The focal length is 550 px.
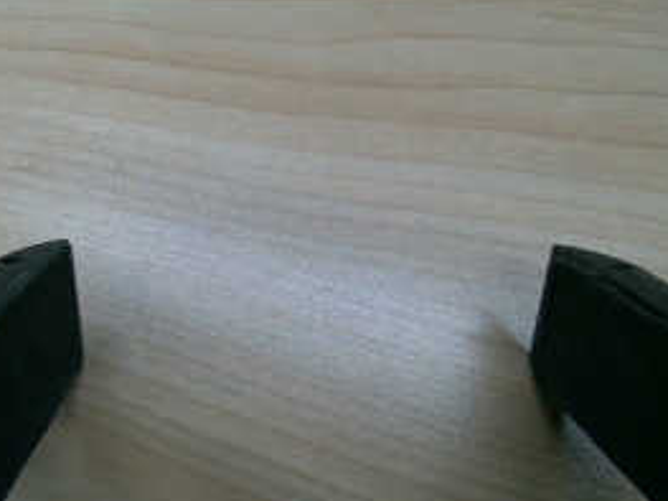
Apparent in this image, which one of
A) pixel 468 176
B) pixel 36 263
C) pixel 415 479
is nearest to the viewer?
pixel 36 263

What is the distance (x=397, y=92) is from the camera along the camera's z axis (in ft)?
0.439

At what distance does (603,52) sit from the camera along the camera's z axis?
0.148 m

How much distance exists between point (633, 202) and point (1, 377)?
0.125 meters

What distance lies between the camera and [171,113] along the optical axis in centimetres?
12.3

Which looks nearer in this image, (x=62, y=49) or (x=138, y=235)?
(x=138, y=235)

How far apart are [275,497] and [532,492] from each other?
4.3cm

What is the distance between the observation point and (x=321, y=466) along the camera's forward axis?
0.093m

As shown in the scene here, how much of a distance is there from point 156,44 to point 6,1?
0.143 ft

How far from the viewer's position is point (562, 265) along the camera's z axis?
88mm

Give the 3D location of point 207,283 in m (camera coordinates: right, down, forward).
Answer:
(-0.025, 0.006, 0.105)

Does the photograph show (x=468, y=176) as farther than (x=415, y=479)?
Yes

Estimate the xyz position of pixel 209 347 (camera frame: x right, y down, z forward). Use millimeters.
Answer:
(-23, 18, 100)

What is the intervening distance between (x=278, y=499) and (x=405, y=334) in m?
0.037

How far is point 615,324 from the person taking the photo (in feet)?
0.256

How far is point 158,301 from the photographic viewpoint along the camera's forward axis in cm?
10.2

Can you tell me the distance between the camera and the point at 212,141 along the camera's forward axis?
0.397 ft

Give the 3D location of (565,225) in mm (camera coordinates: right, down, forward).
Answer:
(47, -5, 122)

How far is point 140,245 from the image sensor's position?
0.351ft

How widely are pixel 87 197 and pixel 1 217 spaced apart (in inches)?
0.71

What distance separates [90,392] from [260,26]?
97 millimetres

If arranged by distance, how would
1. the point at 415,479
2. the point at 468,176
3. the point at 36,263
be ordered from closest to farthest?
the point at 36,263
the point at 415,479
the point at 468,176
